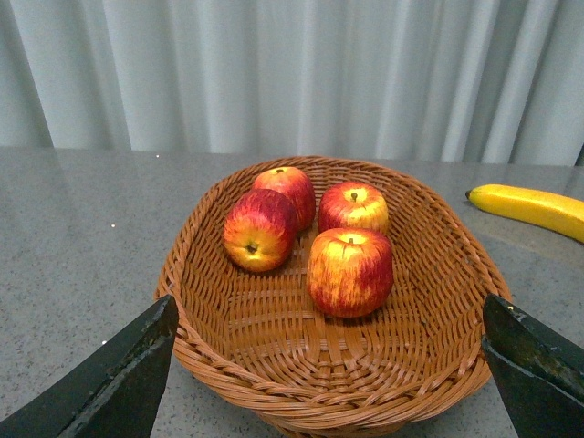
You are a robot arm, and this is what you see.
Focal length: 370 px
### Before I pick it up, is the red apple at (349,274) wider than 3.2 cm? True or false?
true

